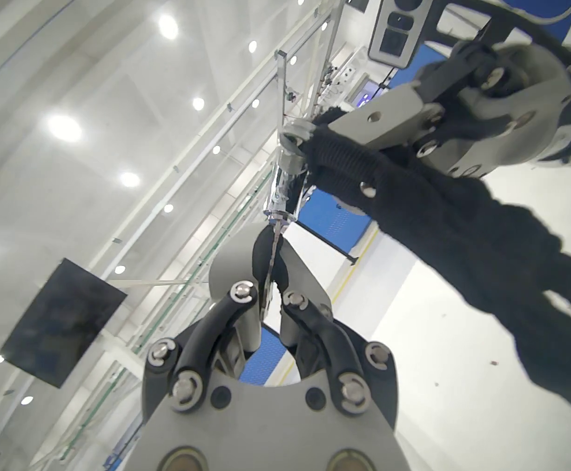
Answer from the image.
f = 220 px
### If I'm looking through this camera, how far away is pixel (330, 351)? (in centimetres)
7.0 cm

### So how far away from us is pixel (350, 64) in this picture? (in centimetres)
538.8 cm

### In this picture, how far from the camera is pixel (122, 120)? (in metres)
3.056 m

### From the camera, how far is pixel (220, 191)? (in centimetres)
556.2 cm

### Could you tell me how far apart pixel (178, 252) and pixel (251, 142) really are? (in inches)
129.5 in

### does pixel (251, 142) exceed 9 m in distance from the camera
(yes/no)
no

